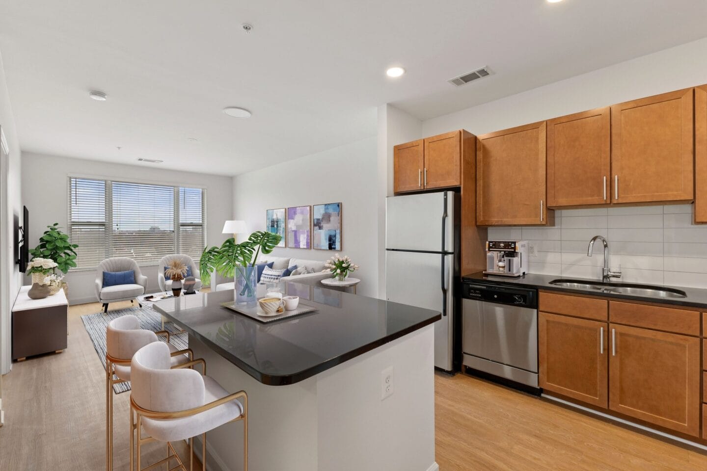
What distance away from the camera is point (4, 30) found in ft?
7.12

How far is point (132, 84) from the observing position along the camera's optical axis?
295 centimetres

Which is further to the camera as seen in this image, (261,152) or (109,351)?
(261,152)

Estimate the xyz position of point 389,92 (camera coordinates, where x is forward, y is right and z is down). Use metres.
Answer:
(3.16, 0.35, -1.39)

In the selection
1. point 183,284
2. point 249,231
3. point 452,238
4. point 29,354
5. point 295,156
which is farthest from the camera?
point 249,231

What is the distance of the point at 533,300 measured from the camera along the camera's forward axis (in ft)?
8.39

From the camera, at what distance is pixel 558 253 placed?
9.66 ft

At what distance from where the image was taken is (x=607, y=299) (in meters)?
2.25

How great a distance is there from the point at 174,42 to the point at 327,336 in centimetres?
234

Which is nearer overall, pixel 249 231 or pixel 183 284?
pixel 183 284

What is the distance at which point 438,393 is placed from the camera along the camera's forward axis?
270cm

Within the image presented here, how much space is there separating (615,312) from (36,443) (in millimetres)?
3910

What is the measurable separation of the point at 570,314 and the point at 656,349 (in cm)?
49

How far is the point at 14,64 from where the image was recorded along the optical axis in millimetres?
2604

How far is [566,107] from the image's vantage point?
289 centimetres

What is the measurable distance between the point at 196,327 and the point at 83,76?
272 centimetres

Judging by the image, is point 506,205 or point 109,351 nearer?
point 109,351

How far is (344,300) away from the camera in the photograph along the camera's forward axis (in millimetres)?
2115

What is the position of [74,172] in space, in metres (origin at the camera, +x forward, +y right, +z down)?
(5.88, -5.04, -1.13)

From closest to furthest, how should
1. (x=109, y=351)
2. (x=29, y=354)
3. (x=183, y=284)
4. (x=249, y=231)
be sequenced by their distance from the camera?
(x=109, y=351) < (x=29, y=354) < (x=183, y=284) < (x=249, y=231)

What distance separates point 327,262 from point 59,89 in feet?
11.1

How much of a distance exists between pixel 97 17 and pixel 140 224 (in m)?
5.48

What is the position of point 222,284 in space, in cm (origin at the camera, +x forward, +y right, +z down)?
(573, -230, 87)
